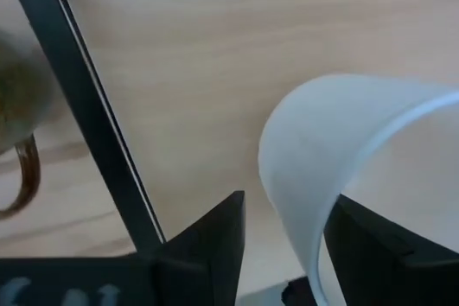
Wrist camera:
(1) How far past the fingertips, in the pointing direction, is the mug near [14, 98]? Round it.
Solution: 8 cm
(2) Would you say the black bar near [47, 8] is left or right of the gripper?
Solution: left
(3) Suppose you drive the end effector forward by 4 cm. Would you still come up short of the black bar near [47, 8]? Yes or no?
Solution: no
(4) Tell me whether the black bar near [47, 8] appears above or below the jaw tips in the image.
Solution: above
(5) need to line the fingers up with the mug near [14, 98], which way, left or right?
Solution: left
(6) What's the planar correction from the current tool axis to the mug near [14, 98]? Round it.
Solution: 17 cm to the left and 3 cm up
